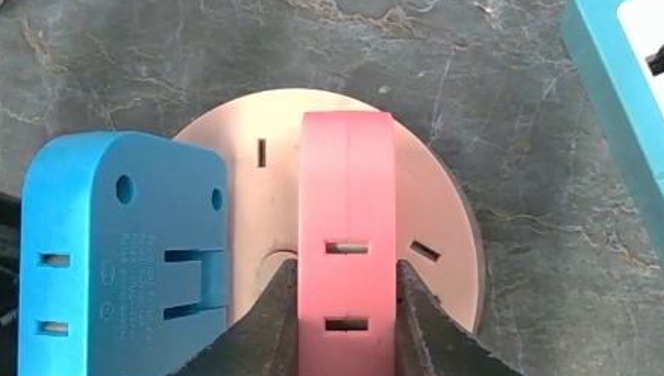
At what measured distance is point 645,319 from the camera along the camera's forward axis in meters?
0.17

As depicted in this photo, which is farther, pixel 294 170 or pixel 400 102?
pixel 400 102

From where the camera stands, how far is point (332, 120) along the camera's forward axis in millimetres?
120

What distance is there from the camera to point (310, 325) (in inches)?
4.31

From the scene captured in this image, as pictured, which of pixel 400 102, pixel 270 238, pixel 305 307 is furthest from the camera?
pixel 400 102

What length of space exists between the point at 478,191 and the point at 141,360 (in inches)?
4.07

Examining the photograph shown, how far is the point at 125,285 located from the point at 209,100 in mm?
94

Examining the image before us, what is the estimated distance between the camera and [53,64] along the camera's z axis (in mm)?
231

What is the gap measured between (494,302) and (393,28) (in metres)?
0.09

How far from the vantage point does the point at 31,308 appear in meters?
0.12

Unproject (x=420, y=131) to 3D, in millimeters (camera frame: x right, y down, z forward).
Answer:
(27, -17, 195)

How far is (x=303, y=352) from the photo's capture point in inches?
4.20

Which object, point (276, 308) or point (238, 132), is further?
point (238, 132)

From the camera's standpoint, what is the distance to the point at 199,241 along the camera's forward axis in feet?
0.52

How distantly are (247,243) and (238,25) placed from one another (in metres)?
0.08

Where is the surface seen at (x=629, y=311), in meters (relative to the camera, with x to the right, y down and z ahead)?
(0.082, 0.034, 0.175)

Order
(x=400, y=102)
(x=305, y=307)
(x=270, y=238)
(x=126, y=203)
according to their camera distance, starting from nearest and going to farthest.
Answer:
(x=305, y=307) < (x=126, y=203) < (x=270, y=238) < (x=400, y=102)

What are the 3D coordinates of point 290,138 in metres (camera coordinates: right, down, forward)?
(-0.011, -0.013, 0.172)

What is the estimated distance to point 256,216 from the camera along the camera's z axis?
0.17 m

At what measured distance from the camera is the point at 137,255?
136 mm

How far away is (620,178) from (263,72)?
11.2 centimetres

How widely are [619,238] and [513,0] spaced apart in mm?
75

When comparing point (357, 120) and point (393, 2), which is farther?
point (393, 2)
